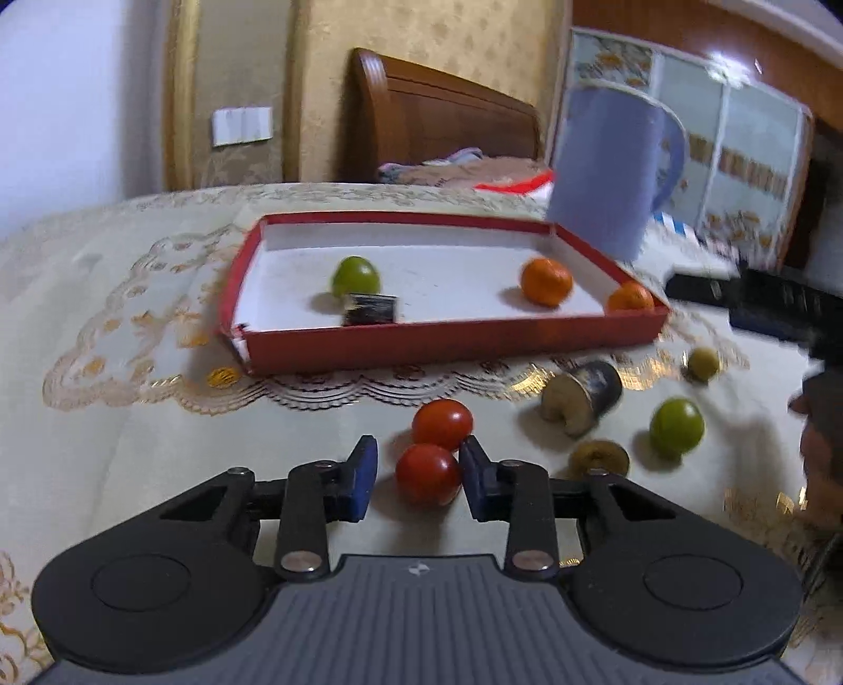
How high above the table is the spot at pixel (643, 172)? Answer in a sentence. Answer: It's 12.5 cm up.
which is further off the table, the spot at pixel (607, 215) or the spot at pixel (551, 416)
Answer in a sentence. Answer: The spot at pixel (607, 215) is higher.
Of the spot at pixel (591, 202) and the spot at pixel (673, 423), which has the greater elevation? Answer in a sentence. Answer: It's the spot at pixel (591, 202).
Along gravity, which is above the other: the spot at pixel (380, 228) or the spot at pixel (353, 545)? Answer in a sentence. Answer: The spot at pixel (380, 228) is higher.
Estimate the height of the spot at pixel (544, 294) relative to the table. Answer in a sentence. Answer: Its height is 1.5 cm.
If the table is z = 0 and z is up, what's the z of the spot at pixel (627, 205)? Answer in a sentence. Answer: Its height is 7.4 cm.
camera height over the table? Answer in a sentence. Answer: It's 14.0 cm up.
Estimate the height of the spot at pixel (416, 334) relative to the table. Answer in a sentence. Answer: Its height is 2.6 cm.
